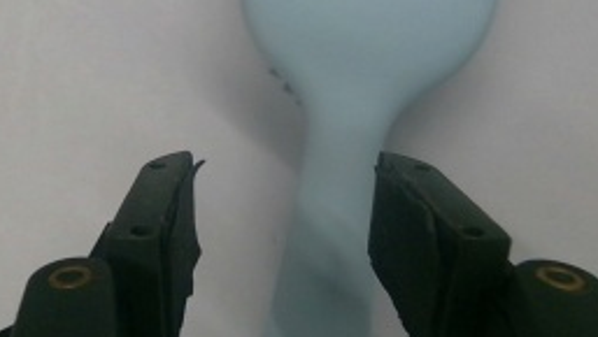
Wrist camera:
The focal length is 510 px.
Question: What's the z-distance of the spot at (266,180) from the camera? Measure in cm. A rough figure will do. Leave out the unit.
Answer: 16

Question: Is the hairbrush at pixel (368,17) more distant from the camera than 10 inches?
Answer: no

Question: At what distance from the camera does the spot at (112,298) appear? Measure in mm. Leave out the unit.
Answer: 64

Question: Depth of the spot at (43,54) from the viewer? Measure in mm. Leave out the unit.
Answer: 174

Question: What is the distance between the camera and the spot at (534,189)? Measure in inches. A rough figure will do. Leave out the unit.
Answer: 6

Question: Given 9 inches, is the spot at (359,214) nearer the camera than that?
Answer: yes

